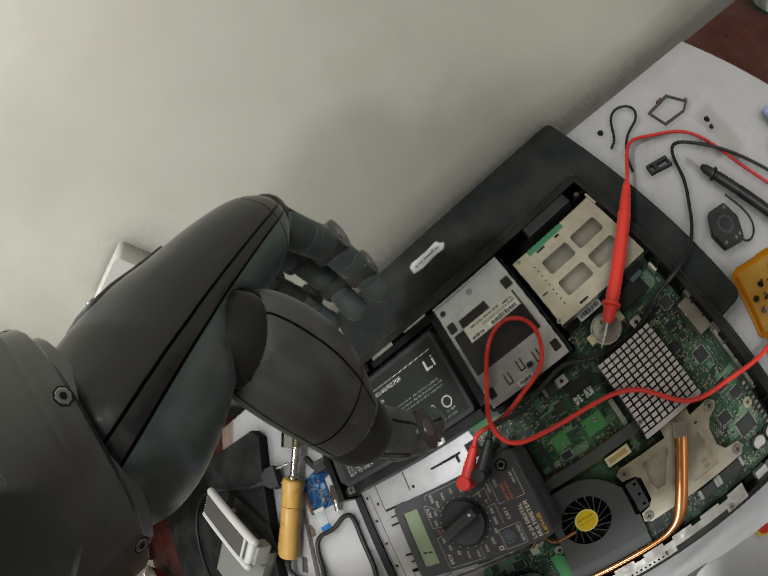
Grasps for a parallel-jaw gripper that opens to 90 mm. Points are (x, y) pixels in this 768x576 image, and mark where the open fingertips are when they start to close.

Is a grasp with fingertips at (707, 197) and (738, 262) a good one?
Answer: Yes

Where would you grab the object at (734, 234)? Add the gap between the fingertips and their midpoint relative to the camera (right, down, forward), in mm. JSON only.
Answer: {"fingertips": [[707, 198], [740, 261]], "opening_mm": 58, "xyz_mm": [259, -45, 187]}

